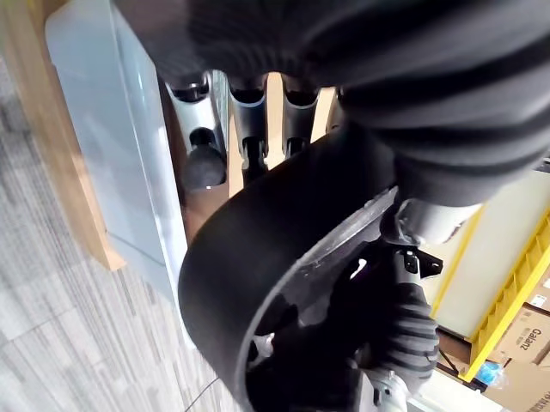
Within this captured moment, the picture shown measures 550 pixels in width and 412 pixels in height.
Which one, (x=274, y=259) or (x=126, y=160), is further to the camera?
(x=126, y=160)

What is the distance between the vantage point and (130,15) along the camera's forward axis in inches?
2.67

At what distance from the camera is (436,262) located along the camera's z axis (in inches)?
9.34

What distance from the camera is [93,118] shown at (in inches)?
15.43

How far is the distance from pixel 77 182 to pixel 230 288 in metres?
0.558

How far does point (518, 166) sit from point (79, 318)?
96.7cm

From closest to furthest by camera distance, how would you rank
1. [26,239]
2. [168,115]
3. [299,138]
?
[299,138]
[168,115]
[26,239]

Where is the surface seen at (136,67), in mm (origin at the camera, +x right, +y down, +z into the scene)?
(-138, -145, 255)

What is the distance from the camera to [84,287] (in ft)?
2.421

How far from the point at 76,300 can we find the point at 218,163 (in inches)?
33.05

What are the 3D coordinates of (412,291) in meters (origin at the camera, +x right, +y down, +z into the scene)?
(0.094, 0.051, 0.194)

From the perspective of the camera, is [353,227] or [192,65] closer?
[192,65]

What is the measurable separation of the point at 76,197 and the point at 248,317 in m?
0.616

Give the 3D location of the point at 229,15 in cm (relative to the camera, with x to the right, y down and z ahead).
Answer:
(-1.1, -4.5, 5.9)

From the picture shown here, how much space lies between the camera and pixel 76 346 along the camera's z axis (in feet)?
2.528

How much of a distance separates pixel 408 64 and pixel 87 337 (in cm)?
101.7

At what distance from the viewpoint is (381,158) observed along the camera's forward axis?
0.098 meters

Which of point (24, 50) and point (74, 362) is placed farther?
point (74, 362)

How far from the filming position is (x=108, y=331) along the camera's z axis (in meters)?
0.840

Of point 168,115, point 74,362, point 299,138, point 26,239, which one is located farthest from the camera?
point 74,362

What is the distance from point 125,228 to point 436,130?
1.722 ft

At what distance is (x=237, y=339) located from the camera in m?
0.093

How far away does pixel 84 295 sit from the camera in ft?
2.445
